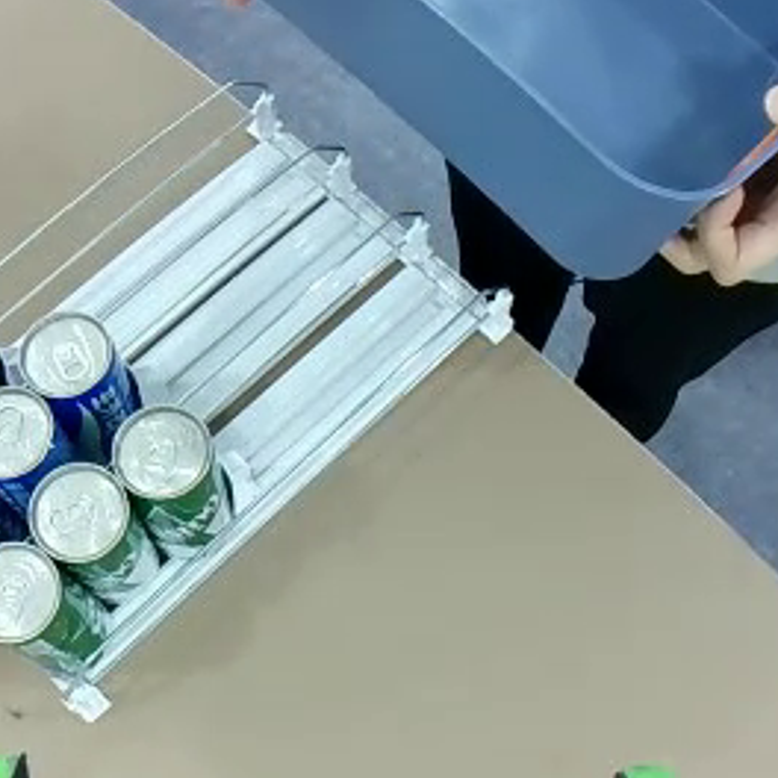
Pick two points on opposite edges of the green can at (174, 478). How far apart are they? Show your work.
Actual size ≈ 4.6 cm
Edge pixels: (135, 500), (215, 456)
Apparent size = √((215 - 135)² + (500 - 456)²) = 91 px
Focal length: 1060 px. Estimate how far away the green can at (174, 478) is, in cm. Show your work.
Depth = focal length × actual size / apparent size = 1060 × 4.6 / 91 = 53.6 cm
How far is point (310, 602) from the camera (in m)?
0.654
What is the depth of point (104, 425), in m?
0.581
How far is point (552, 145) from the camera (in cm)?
40.1
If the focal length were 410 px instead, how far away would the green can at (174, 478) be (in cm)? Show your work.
Depth = focal length × actual size / apparent size = 410 × 4.6 / 91 = 20.7 cm
